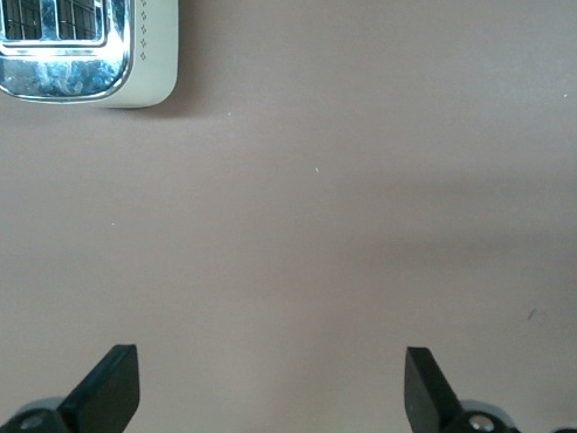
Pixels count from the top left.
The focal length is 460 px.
Input: Does the surface at (20,76) appear closer to the camera than the surface at (210,331) in this picture? Write 1 for yes and 0 for no.
Output: 1
Input: Tell me how far into the scene the surface at (163,118) sits, measured from the camera. Tell me briefly.
Output: Roughly 61.3 centimetres.
Input: Work out how far the surface at (172,169) is from the camera's viewpoint. Tell me briefly.
Output: Depth: 62.7 centimetres.
Input: Guess how far the surface at (500,370) is from the lens. Tell me briefly.
Output: Roughly 66.6 centimetres.
Input: The surface at (347,425): more than 50 centimetres from the lens or not? Write 1 for yes and 0 for no.
Output: 1
